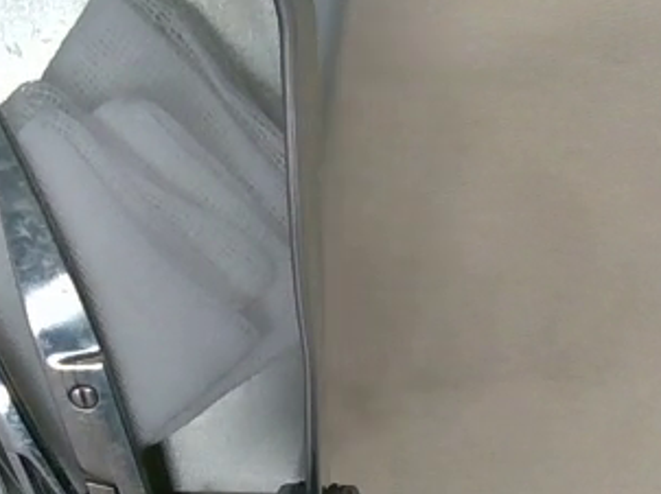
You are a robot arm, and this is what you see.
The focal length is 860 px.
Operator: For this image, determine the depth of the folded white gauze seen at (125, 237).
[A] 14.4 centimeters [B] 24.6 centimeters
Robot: A
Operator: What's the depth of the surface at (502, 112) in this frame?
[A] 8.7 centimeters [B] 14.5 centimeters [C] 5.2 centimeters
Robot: B
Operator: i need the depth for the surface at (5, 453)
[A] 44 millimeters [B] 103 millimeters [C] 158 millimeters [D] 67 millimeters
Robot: C
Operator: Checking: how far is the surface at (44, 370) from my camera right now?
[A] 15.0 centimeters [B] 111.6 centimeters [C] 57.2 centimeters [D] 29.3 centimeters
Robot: A
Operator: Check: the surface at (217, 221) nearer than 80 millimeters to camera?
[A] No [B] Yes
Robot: A
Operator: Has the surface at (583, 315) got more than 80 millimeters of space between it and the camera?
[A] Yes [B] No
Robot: A
